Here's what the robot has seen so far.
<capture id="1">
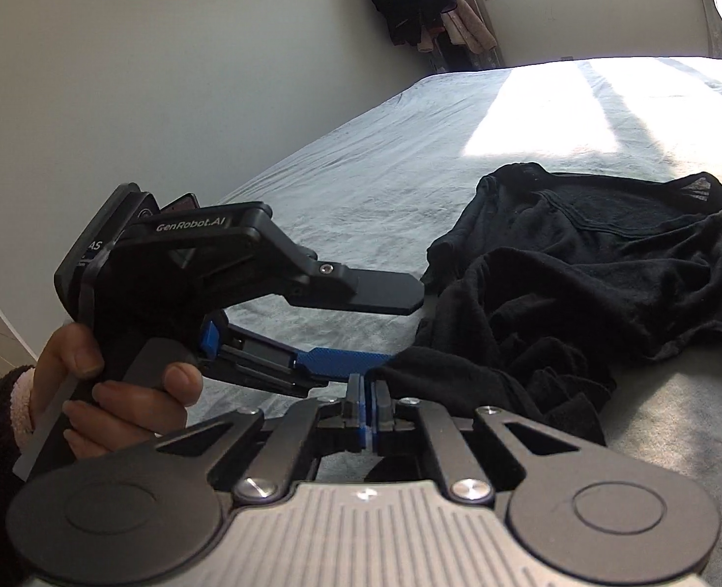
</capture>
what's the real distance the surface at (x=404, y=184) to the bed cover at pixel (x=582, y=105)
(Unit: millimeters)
420
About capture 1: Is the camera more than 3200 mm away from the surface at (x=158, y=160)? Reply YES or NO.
NO
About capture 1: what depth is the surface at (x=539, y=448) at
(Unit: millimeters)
71
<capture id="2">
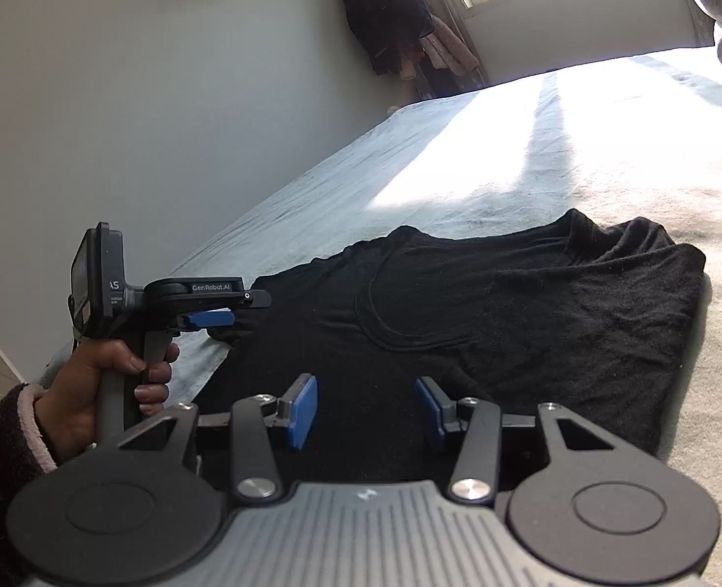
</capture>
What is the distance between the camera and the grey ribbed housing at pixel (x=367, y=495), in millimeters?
54
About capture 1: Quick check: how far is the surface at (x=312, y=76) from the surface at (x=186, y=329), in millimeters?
2107
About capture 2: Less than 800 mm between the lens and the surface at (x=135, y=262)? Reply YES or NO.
NO
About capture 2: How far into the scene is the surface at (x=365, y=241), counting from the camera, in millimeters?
425
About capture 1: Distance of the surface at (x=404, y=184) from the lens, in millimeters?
555
